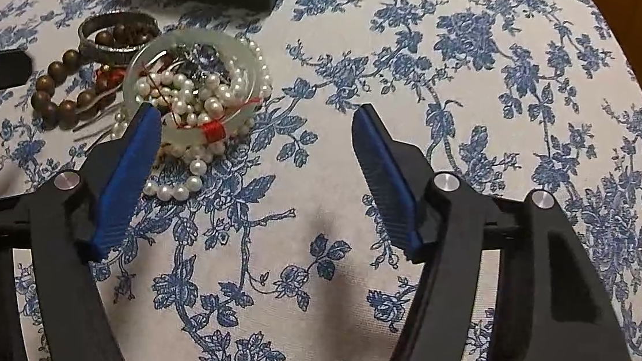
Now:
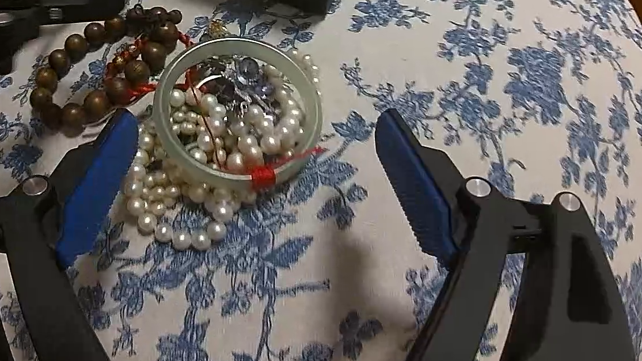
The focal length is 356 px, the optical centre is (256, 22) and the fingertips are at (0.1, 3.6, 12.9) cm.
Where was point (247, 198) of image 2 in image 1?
[217, 150]
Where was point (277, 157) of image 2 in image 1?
[231, 108]
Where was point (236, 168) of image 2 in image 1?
[204, 124]
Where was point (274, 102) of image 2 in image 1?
[230, 74]
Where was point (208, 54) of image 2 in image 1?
[170, 44]
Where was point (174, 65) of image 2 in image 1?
[139, 55]
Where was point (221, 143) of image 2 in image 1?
[192, 109]
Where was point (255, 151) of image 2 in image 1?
[217, 106]
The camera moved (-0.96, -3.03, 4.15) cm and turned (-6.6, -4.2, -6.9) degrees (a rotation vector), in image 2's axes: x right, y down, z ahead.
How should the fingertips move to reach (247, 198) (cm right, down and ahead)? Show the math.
In image 1: (217, 150)
Lens distortion: too large to triangulate
Estimated depth ≈ 12.9 cm
Right of the camera ≈ -0.4 cm
Down from the camera ≈ 7.0 cm
Offset = (right, down, depth) − fingertips = (-0.4, 7.0, 12.9) − (0.1, 3.6, 12.9) = (-0.5, 3.4, 0.0) cm
Between the fingers? no
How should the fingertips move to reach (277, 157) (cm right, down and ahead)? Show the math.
In image 1: (231, 108)
Lens distortion: small
Without the rotation = (231, 108) rotated by (6.6, 4.2, 6.9) degrees = (250, 63)
Disparity in y = 63 − 157 = -94 px
Pixels from centre = 63 − 22 = 41 px
Depth = (focal length × move down − pixels from centre × move ahead) ÷ disparity = (356 × (-3.03) − 41 × 4.15) ÷ (-94) = (-1078.68 − 170.15) ÷ (-94) = -1248.83 ÷ (-94) = 13.3 cm
Right of the camera ≈ 0.8 cm
Down from the camera ≈ 5.3 cm
Offset = (right, down, depth) − fingertips = (0.8, 5.3, 13.3) − (0.1, 3.6, 12.9) = (0.7, 1.7, 0.4) cm
Between the fingers? maybe
